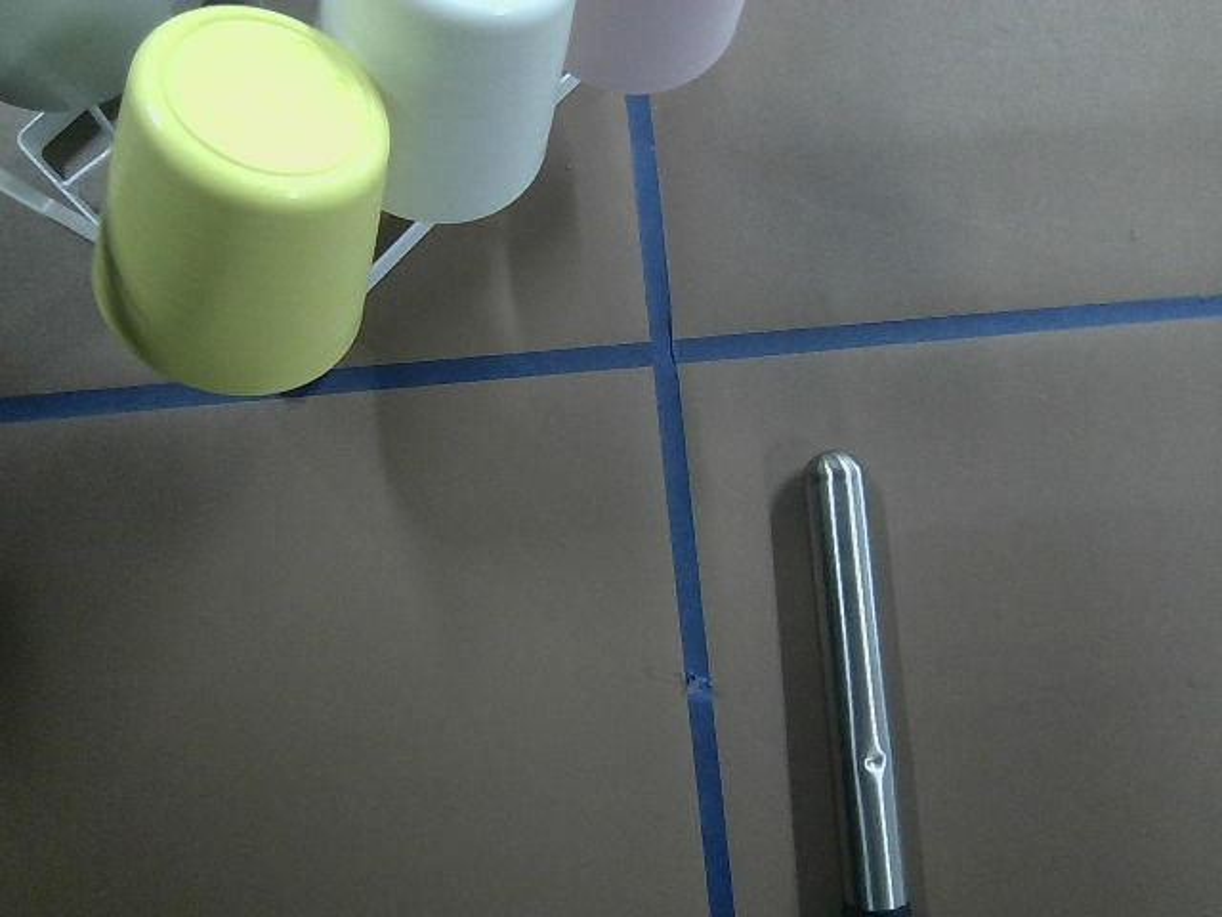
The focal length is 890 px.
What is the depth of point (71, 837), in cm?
33.1
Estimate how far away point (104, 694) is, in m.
0.33
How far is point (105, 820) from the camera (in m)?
0.33
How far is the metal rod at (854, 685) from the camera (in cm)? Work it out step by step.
Real span: about 1.9 cm
Endpoints: (834, 688), (884, 682)
Span in the image = sqrt((884 - 834)^2 + (688 - 682)^2) = 50 px
Distance from the camera = focal length * real span / span in the image = 890 * 1.9 / 50 = 33.8 cm
